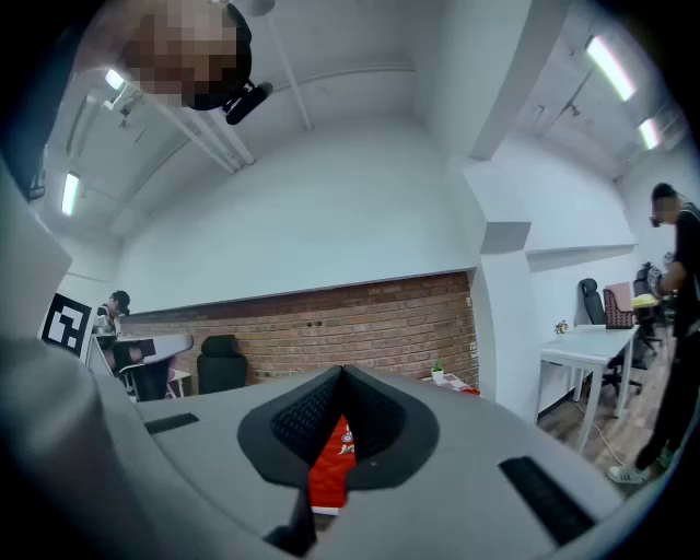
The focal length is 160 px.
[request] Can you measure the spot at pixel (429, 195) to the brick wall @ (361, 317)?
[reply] 98.5 centimetres
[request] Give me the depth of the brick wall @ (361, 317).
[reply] 107.6 centimetres
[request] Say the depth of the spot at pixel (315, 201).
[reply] 111.7 centimetres
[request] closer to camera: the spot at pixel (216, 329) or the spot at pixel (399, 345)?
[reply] the spot at pixel (399, 345)
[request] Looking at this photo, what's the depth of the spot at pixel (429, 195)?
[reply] 101.4 centimetres
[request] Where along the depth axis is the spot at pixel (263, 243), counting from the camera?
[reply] 112.1 centimetres
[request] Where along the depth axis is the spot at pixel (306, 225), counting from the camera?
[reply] 109.2 centimetres
